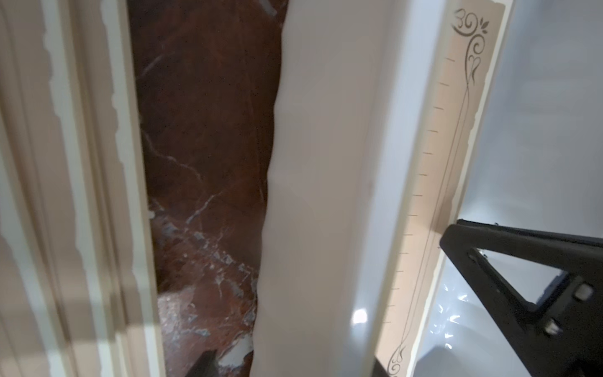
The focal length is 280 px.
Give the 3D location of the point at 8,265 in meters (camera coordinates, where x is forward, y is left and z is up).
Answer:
(0.071, 0.080, -0.020)

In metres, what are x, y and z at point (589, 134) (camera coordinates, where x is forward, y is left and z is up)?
(0.186, -0.178, 0.031)

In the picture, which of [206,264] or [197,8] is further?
[206,264]

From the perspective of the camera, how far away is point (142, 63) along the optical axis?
8.4cm

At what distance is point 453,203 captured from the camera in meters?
0.184

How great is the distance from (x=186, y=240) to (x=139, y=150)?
0.037 meters

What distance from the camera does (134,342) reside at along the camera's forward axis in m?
0.095

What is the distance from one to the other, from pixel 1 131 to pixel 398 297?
19.5 cm

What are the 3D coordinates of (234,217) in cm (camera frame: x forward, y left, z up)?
(11.4, 2.8, -1.1)

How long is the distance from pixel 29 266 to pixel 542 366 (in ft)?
0.696

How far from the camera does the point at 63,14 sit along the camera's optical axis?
68 mm

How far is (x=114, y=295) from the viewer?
88 millimetres

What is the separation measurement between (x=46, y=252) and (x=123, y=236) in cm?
1.9

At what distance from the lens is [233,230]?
11.5cm

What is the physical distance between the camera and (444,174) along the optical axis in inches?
6.87

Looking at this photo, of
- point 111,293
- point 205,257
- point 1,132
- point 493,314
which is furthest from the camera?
point 493,314

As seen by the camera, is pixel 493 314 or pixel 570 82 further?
pixel 570 82

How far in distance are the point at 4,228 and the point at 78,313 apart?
3.1 cm

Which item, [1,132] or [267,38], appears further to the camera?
[267,38]

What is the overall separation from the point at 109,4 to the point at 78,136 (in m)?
0.033

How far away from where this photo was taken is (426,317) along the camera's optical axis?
19.0 cm

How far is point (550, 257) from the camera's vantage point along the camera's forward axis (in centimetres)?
14.0

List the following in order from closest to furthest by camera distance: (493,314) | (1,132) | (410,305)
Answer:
1. (1,132)
2. (493,314)
3. (410,305)
